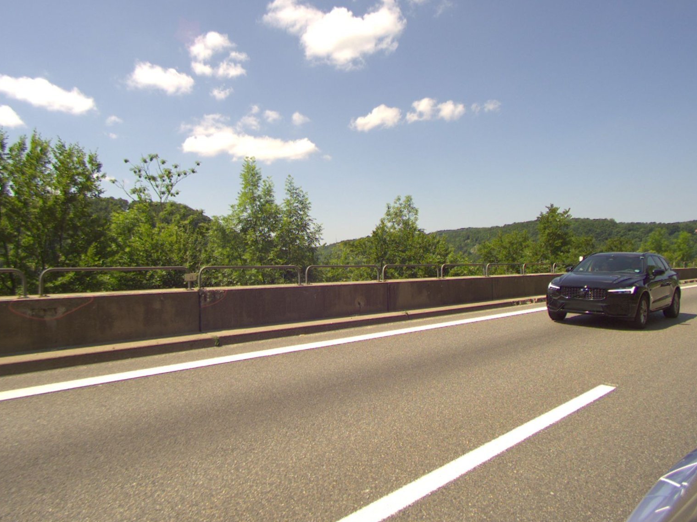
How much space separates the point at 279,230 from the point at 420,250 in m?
8.63

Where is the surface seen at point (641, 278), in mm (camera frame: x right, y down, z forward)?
(6264, 356, 10341)

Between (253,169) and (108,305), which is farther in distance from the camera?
(253,169)

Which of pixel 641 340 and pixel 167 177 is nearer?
pixel 641 340

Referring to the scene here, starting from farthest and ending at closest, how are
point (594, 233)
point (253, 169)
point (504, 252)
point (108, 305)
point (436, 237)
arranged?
point (594, 233) > point (504, 252) > point (436, 237) > point (253, 169) > point (108, 305)

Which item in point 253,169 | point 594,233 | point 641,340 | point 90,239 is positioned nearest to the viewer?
point 641,340

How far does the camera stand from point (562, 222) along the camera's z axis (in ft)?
112

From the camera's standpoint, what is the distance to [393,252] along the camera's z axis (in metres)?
24.8

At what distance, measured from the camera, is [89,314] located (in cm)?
645

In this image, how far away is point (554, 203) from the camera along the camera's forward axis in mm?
34904

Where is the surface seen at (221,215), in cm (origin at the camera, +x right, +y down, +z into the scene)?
(-428, -147, 1498)

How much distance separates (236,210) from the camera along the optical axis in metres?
16.0

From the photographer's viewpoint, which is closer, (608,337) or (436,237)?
(608,337)

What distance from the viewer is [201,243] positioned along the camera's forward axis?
17696mm

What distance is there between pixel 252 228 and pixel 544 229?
2597 cm

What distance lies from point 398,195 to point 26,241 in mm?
25359

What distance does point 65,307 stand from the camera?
20.5 feet

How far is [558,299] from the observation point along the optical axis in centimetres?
1078

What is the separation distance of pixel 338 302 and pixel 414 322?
1.71m

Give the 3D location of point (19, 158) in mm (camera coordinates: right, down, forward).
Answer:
(-8786, -2635, 11398)

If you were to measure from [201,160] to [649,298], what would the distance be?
18152 millimetres

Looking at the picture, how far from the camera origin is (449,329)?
9.44m

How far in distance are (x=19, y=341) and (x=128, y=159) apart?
16.5m
